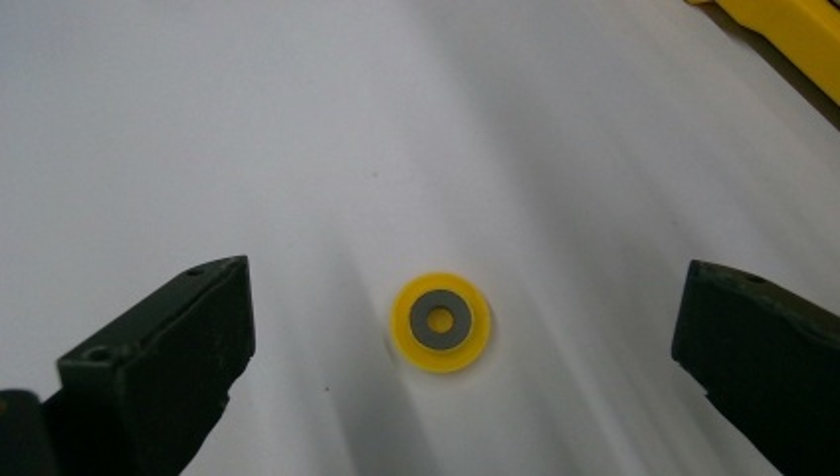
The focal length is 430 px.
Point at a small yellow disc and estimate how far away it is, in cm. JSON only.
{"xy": [444, 361], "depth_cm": 12.3}
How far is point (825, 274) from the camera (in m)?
0.138
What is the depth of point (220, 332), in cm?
7.5
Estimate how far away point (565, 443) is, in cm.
11.9
